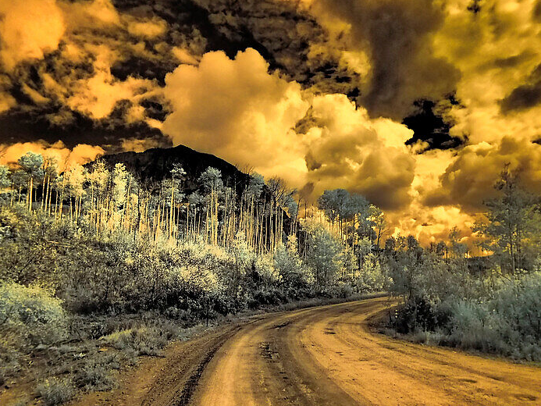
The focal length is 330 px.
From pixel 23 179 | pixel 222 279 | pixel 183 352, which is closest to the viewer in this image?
pixel 183 352

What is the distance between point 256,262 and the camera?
33.7 meters

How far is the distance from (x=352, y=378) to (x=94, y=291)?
48.1ft

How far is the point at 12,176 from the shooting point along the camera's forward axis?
65445 millimetres

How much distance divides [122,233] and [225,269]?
13823 mm

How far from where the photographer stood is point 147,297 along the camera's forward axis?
1813 cm

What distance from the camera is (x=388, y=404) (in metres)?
5.21

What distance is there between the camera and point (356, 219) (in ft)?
262

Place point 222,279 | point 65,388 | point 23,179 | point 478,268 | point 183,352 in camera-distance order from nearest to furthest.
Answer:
point 65,388, point 183,352, point 478,268, point 222,279, point 23,179

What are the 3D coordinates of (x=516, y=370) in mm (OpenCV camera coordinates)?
(5563, 3854, 7147)

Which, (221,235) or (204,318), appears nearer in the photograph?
(204,318)

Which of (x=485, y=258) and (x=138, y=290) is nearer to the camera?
(x=138, y=290)

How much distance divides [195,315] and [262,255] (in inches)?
765

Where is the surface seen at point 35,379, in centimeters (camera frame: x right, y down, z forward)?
(-535, 406, 710)

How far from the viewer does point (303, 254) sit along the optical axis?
45.5 metres

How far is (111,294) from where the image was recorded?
55.2 ft

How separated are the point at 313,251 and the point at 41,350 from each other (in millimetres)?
36268

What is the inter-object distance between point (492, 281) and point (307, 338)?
793cm

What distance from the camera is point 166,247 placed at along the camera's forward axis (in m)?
25.2

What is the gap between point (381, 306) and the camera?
26.3 meters

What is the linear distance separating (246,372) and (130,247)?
17.5 m

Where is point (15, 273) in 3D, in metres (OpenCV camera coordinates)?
(-9.27, 2.67, 11.69)

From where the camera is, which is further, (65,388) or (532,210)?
(532,210)
